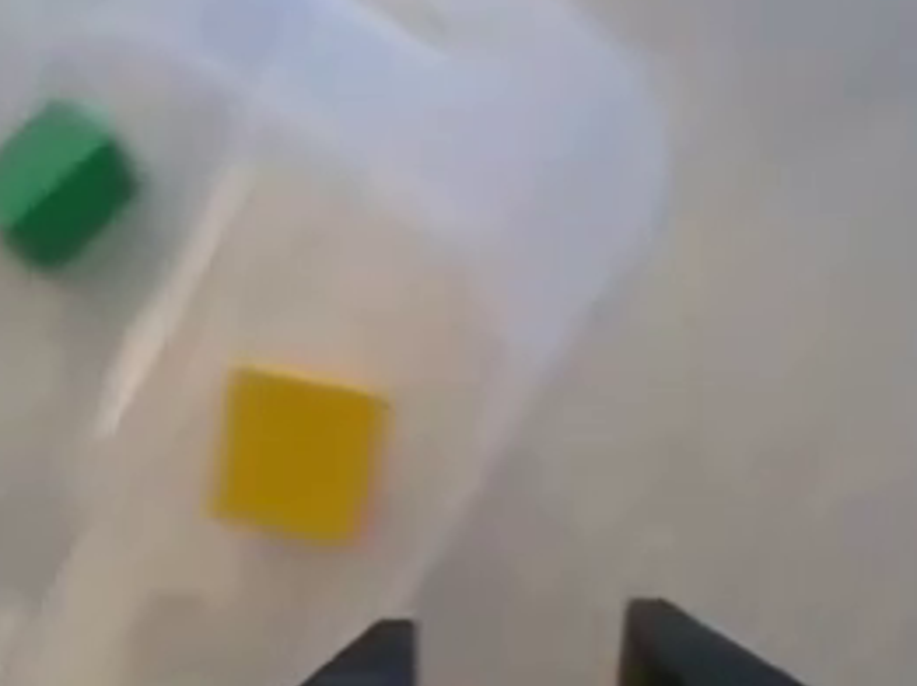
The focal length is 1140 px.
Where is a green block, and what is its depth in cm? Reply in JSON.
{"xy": [54, 187], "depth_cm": 22.7}
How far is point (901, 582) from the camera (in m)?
0.245
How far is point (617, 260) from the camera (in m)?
0.250
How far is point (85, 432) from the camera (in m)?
0.243
